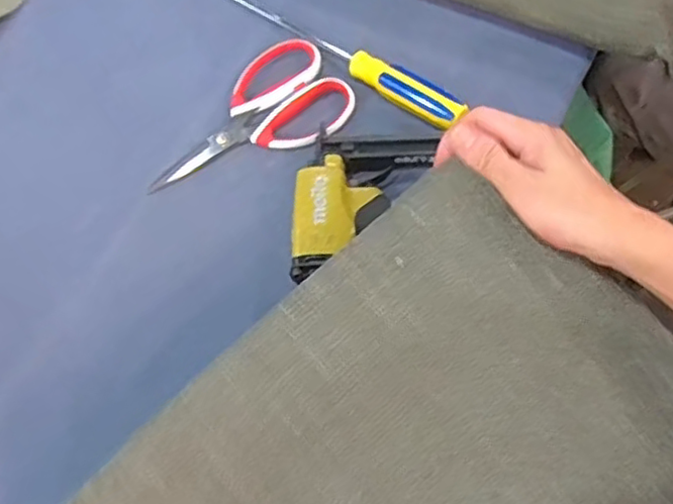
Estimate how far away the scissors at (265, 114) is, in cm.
56.8
